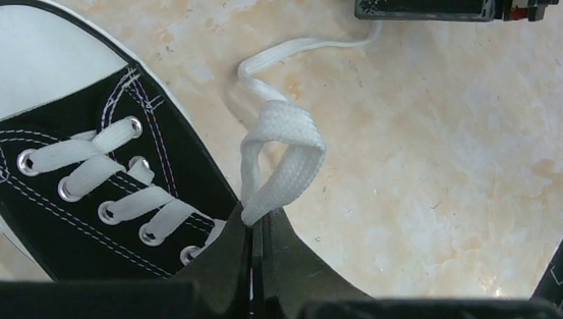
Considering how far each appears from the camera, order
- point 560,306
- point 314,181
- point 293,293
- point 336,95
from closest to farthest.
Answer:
point 293,293 → point 314,181 → point 336,95 → point 560,306

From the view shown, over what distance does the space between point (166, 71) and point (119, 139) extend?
2.65 inches

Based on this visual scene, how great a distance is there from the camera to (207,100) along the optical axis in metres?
0.23

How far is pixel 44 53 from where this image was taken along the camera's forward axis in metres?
0.17

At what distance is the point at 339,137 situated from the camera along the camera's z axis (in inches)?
10.49

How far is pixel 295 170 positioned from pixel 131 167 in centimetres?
8.5

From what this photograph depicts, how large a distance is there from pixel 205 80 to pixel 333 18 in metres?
0.10

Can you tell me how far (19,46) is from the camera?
0.533 ft

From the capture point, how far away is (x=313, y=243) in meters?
0.24

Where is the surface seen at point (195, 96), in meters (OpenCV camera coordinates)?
(-0.046, -0.034, 0.232)

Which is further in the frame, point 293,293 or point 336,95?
point 336,95

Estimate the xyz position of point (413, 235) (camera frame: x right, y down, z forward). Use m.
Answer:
(0.080, 0.046, 0.272)

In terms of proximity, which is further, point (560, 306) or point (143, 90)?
point (560, 306)

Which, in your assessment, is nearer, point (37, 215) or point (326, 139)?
point (37, 215)

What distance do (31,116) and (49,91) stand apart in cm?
1.3

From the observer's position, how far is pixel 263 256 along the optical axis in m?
0.10

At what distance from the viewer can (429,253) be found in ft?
0.90

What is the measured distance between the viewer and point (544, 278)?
317mm

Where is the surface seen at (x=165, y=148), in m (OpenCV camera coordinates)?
(-0.050, -0.005, 0.189)

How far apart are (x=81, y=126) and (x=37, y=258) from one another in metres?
0.05

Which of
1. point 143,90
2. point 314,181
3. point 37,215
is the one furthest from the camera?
point 314,181

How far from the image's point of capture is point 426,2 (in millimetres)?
246
